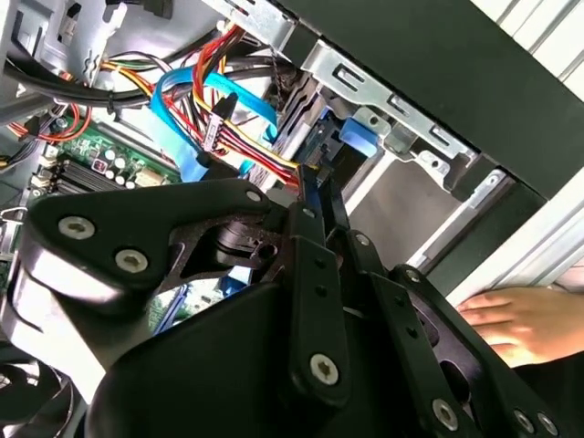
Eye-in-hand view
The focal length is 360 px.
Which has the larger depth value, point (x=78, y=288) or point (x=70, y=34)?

point (x=70, y=34)

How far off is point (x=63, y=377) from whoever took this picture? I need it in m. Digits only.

0.338

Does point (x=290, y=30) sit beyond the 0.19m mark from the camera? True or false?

false

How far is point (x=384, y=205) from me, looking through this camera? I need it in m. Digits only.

0.269

